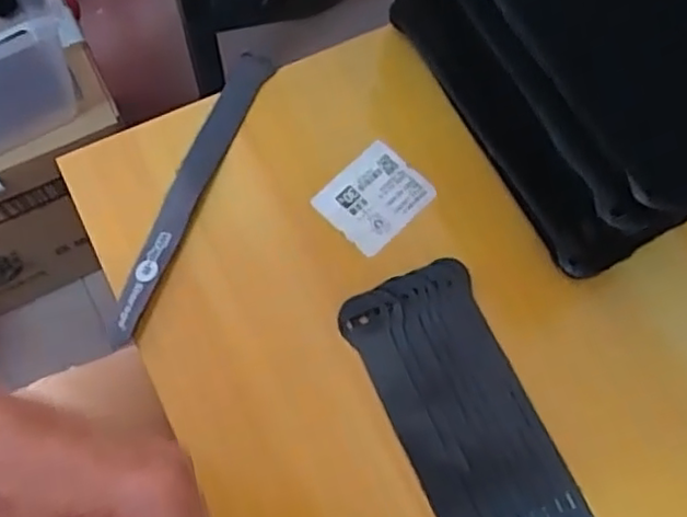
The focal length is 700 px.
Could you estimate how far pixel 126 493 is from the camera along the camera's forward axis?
8.94 inches

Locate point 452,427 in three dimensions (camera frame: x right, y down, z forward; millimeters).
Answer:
(56, 87, 361)

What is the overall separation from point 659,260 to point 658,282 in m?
0.013

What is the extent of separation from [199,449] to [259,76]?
0.733ft

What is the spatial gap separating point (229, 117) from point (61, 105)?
0.905 feet

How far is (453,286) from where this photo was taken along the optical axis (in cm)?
37.8

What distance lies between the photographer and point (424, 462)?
359 mm

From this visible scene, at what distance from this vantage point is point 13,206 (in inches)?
27.55

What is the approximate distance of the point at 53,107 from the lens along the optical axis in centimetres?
61.8

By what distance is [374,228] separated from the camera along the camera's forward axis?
39.9 centimetres

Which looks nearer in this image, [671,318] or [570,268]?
[570,268]

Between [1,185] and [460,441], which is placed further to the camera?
[1,185]

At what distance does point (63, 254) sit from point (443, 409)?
24.16 inches

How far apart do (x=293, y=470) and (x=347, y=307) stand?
89mm

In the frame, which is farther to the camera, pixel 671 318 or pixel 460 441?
pixel 671 318

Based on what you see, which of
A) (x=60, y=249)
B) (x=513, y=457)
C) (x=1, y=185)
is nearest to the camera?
(x=513, y=457)

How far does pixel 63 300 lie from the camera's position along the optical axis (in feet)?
2.978

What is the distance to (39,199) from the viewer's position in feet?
2.321

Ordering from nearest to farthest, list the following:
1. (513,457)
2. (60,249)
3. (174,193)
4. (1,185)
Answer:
(513,457), (174,193), (1,185), (60,249)

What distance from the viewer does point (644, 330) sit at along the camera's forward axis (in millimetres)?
409

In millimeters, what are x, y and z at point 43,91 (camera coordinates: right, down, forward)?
(-258, -143, 603)

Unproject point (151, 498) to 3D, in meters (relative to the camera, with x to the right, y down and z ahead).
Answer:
(-0.063, 0.078, 0.229)

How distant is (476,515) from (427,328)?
0.314ft
